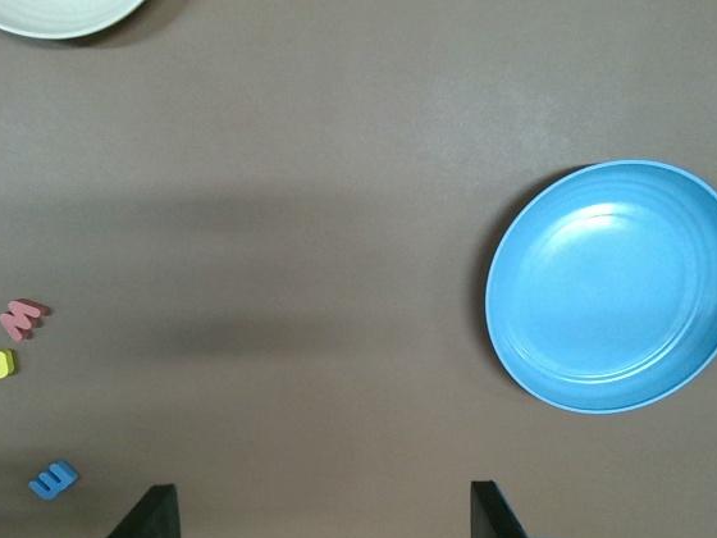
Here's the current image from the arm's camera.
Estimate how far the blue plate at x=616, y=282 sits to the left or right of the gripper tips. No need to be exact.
218 millimeters right
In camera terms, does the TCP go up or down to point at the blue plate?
Up
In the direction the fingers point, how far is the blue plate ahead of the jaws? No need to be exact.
234 millimeters
